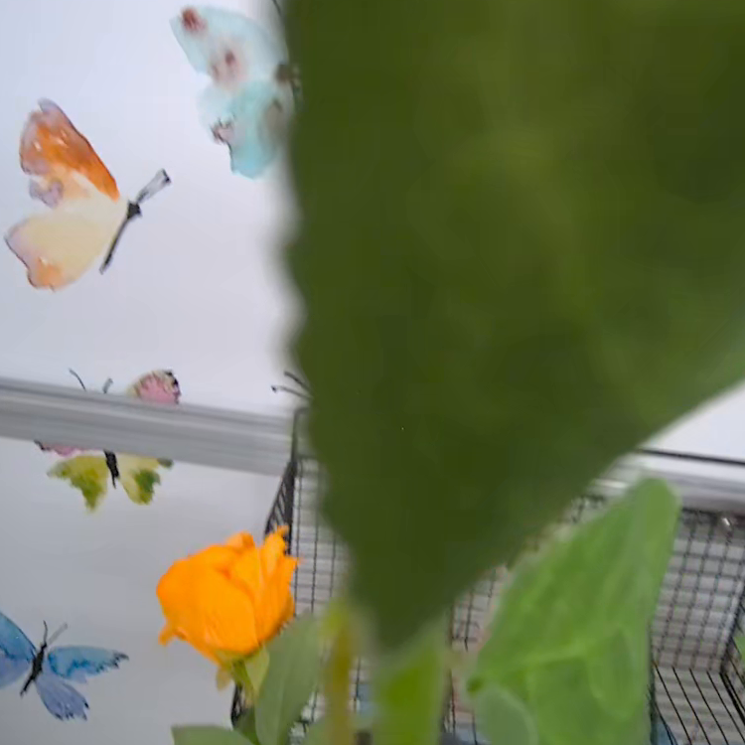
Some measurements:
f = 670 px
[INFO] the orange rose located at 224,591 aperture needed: 6.4 centimetres
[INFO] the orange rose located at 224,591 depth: 30.9 centimetres
